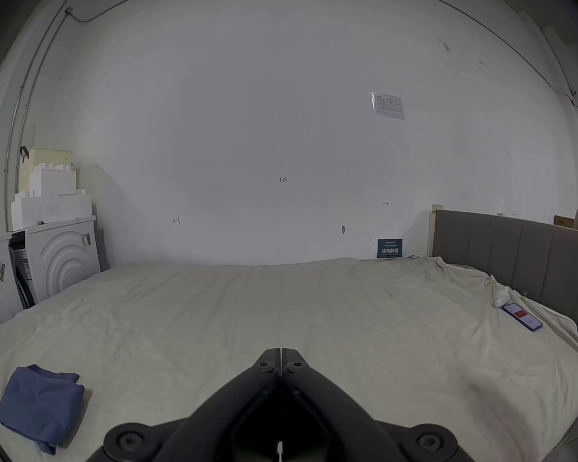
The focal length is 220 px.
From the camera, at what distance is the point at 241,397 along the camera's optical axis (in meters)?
0.06

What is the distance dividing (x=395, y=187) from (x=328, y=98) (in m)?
0.66

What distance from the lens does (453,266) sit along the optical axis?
0.88 meters

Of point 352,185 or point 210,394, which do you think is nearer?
point 210,394

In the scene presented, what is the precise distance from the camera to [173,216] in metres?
1.19

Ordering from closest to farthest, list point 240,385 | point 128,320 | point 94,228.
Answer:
point 240,385 < point 128,320 < point 94,228

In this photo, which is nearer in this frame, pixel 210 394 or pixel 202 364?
pixel 210 394

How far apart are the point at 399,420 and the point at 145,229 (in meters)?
1.48

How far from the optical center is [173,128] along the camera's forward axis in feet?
3.70

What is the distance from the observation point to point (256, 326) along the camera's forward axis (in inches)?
20.66

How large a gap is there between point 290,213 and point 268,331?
2.614ft

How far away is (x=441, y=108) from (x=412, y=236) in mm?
977

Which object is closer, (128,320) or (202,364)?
(202,364)

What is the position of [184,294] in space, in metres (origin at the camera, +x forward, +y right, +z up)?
(0.720, -0.385, -0.226)

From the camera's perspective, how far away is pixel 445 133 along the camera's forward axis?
1193mm

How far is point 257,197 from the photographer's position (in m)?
1.20

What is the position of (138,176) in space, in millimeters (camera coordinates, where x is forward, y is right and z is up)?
(1148, -939, 372)

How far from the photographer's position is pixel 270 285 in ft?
2.71

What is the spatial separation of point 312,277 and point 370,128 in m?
0.94

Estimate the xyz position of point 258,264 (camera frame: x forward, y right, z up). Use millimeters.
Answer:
(1238, -173, -191)

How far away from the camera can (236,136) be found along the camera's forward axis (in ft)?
3.79

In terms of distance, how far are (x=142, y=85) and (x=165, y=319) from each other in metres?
1.53

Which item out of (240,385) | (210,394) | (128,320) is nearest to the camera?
(240,385)
